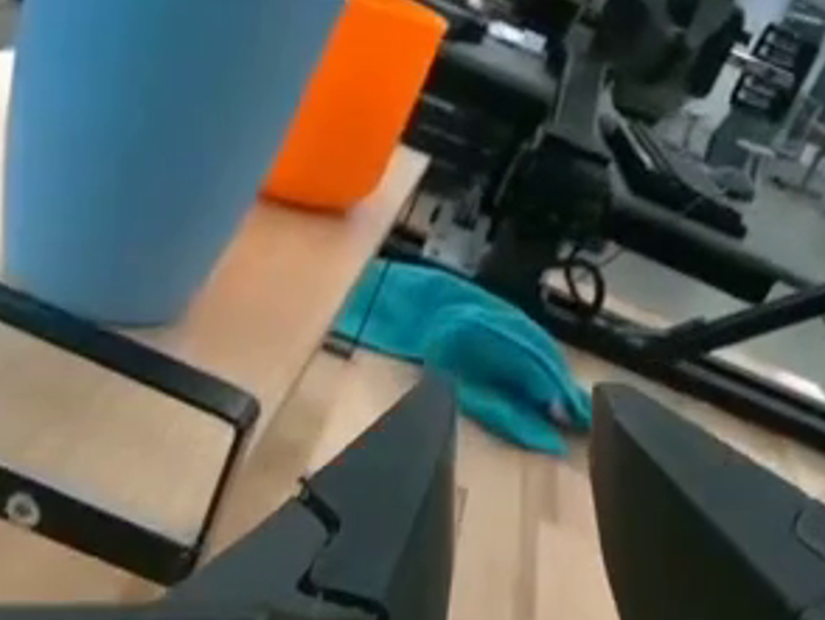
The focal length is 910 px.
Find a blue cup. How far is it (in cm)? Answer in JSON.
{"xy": [175, 23], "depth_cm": 20.6}
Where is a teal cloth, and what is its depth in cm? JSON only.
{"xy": [439, 321], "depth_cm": 65.0}
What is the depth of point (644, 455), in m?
0.085
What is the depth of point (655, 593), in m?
0.083
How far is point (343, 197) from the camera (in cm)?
39.7
